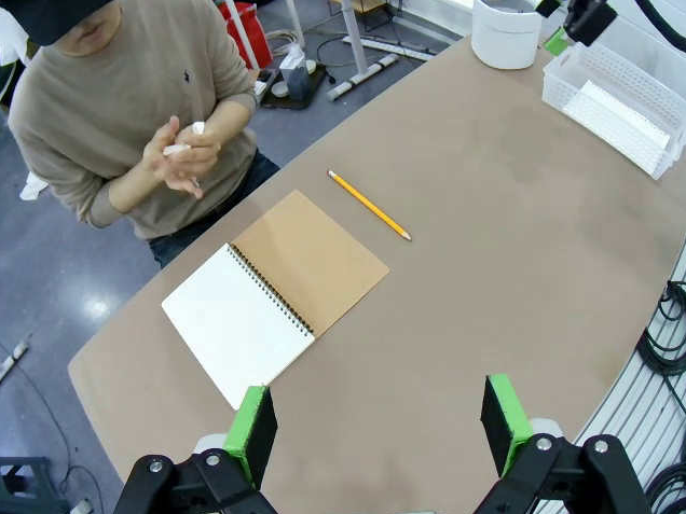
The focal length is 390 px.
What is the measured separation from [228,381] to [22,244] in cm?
238.1

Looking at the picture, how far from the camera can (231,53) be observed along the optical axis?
64.7cm

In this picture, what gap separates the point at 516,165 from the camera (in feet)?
1.892

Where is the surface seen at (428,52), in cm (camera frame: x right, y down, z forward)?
(51.1, -122.2, 207.3)

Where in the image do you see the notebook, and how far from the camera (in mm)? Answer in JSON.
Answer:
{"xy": [275, 296], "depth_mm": 534}

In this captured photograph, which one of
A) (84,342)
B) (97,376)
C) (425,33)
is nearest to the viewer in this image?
(97,376)

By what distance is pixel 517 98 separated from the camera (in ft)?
2.109

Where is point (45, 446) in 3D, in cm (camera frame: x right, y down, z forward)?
(-141.0, 89.4, 130.2)

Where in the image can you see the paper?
(176,149)

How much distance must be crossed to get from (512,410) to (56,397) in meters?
2.022

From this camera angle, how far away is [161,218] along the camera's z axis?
29.39 inches

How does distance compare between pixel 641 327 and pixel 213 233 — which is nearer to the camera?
pixel 641 327

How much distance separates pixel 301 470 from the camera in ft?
1.401

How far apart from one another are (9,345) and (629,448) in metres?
2.624

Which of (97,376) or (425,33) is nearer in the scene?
(97,376)

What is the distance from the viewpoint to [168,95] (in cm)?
55.9

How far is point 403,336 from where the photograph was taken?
48.6cm

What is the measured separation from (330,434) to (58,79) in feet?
2.079

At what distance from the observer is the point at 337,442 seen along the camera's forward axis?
43.7 centimetres
